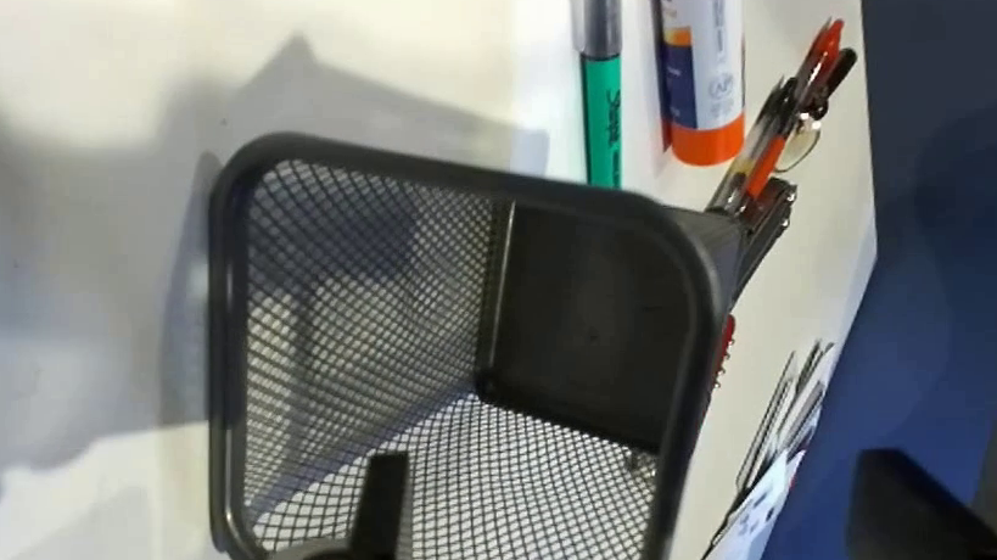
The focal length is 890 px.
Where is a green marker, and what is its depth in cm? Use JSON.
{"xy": [597, 54], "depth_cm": 26.9}
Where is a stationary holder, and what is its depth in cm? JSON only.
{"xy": [466, 312], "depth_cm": 26.1}
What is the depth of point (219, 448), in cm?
19.3
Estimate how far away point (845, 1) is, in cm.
48.2
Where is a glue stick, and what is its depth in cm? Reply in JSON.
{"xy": [705, 135], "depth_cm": 33.0}
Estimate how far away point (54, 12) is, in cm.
13.8
